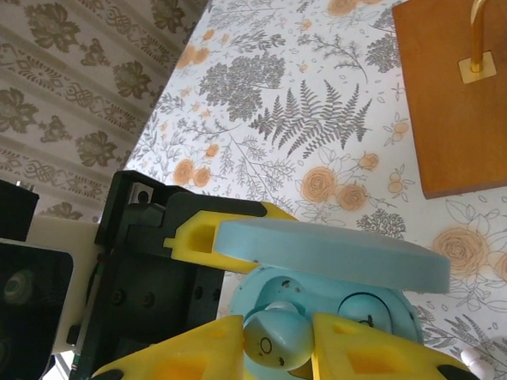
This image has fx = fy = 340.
(1) distance from fingertips to the light blue earbud at pixel (278, 342)?
Solution: around 1.0 centimetres
